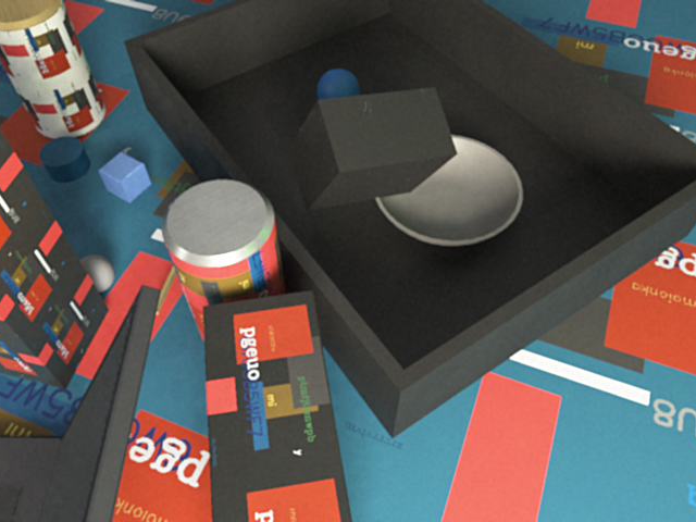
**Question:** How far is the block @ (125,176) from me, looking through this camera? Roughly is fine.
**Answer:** 20 inches

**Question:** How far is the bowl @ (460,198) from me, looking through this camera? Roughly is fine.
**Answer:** 20 inches

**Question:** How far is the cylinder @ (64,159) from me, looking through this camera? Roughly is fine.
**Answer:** 21 inches

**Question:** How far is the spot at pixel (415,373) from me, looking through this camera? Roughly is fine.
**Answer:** 14 inches

